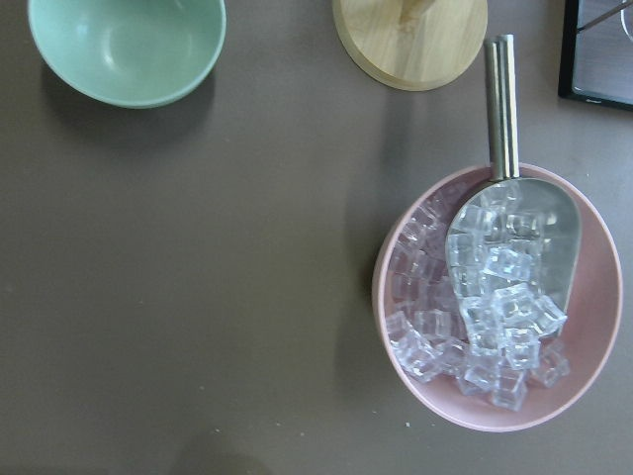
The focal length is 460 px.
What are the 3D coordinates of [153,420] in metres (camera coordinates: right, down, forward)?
(-0.136, 0.153, 0.380)

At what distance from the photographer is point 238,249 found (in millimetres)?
397

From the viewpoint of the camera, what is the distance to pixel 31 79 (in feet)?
1.20

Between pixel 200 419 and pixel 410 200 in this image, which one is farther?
pixel 410 200

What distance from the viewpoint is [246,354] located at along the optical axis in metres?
0.40

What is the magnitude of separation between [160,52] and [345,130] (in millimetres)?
170

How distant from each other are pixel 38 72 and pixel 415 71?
321 millimetres

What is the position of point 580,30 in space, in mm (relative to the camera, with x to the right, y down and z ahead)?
(262, -205, 455)

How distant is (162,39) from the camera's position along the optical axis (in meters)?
0.38

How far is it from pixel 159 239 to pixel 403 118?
24.5cm

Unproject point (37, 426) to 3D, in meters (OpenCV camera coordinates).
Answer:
(-0.223, 0.151, 0.362)

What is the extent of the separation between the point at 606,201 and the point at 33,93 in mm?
543

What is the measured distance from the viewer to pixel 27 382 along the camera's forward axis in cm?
36.1

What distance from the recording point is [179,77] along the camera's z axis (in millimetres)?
374

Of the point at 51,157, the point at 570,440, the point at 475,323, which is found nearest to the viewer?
the point at 475,323

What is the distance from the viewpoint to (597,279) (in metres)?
0.38

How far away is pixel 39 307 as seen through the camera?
364 mm

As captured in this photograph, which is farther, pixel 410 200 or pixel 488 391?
pixel 410 200

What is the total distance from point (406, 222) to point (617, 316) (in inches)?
7.51

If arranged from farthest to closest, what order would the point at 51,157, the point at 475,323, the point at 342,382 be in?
the point at 342,382 → the point at 51,157 → the point at 475,323

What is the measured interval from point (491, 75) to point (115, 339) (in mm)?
350

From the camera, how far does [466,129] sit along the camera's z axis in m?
0.44

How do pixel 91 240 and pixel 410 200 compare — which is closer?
pixel 91 240
